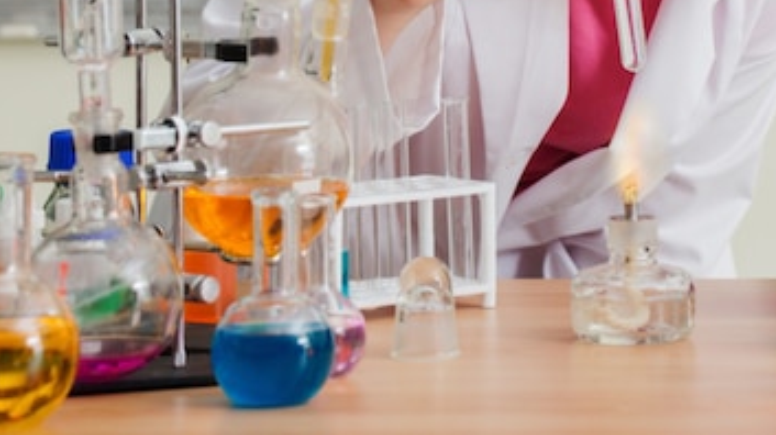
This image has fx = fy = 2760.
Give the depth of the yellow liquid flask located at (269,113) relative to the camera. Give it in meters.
It's about 1.532 meters away.
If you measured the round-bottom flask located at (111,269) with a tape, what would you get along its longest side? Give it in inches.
It measures roughly 5.7 inches.
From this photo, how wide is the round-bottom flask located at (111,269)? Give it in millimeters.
Maybe 74 millimeters.
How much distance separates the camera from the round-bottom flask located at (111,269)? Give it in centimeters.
Maybe 151.1 centimeters.
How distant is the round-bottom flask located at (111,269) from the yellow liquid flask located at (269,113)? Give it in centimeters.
They're about 12.1 centimeters apart.
